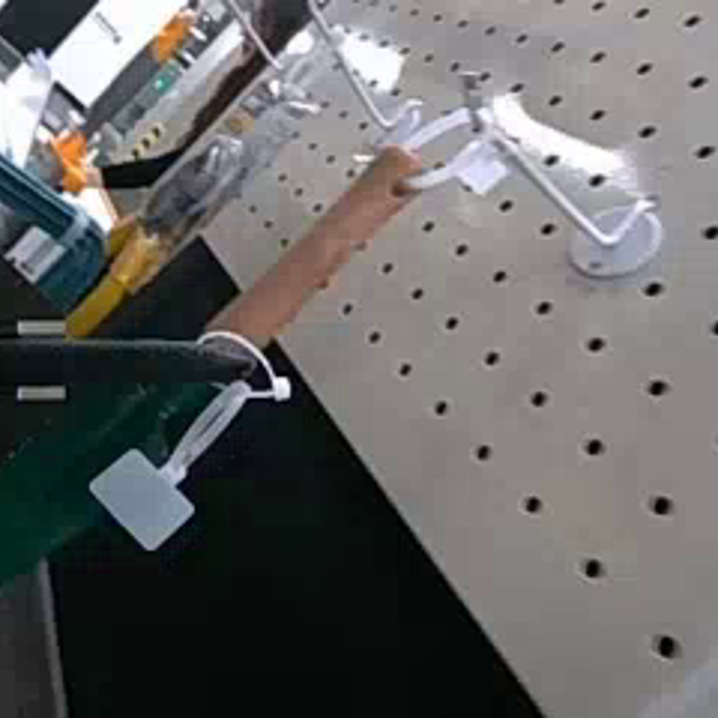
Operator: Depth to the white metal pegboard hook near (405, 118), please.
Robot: I'd say 383 mm.
